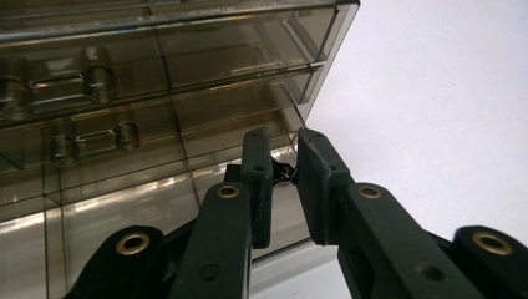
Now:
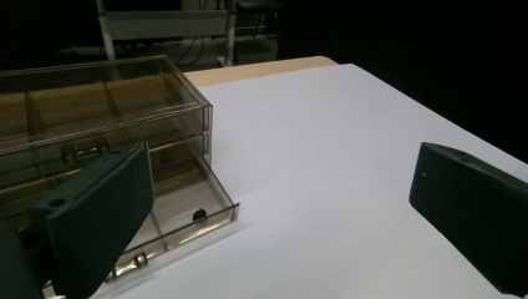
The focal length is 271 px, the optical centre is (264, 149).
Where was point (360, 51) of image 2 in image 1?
out of view
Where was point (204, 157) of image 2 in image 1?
[299, 109]
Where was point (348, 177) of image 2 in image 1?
[525, 175]
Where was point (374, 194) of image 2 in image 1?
out of view
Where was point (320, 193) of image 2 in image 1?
[479, 200]
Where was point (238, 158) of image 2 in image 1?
[342, 111]
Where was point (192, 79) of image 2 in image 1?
out of view
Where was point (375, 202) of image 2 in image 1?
out of view
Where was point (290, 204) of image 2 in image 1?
[430, 214]
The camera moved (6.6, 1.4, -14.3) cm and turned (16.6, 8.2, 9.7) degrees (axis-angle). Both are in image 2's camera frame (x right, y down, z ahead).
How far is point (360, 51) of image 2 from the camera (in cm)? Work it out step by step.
Same point in image 1: out of view, so can't triangulate
Depth by eye ≈ 125.0 cm
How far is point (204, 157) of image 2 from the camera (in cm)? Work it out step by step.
Same point in image 1: (299, 109)
Lens distortion: small
Corrected for the turn = (299, 109) rotated by (-16.6, -8.2, -9.7) degrees = (259, 186)
Disparity in x = 259 - 204 = 55 px
Pixels from centre = 259 - 264 = -5 px
Depth = (focal length * move right - pixels from centre * move ahead) / disparity = (271 * 6.6 - (-5) * (-14.3)) / 55 = (1788.6 - 71.5) / 55 = 1717.1 / 55 = 31.2 cm
